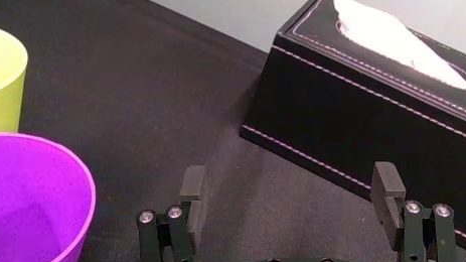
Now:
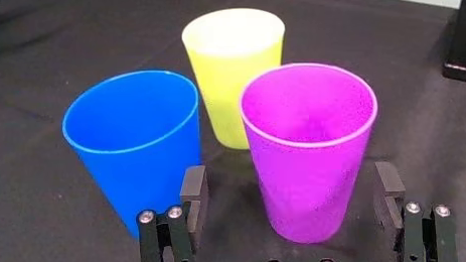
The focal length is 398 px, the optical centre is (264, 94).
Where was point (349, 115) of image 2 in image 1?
[72, 211]
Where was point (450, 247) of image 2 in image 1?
on the gripper
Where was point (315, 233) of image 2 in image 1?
out of view
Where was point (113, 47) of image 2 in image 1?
out of view
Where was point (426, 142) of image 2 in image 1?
hidden
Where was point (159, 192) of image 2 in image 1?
out of view
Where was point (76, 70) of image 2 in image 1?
out of view
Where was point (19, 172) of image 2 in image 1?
out of view
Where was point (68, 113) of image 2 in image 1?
out of view
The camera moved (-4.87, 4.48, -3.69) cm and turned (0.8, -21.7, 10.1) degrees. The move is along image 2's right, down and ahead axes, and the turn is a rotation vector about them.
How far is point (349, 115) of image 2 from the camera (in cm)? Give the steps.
Same point in image 1: (72, 211)
Lens distortion: small
Without the rotation = (72, 211) rotated by (-0.8, 21.7, -10.1) degrees = (256, 223)
Parallax in y = 223 - 115 = 108 px
Pixels from centre = 223 - 94 = 129 px
Depth = (focal length × move down - pixels from centre × move ahead) / parallax = (398 × 4.48 - 129 × (-3.69)) / 108 = (1783.04 - (-476.01)) / 108 = 2259.05 / 108 = 20.9 cm
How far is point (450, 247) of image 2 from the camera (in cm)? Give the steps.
Same point in image 1: it moves with the camera, so can't triangulate
Estimated depth ≈ 14.4 cm
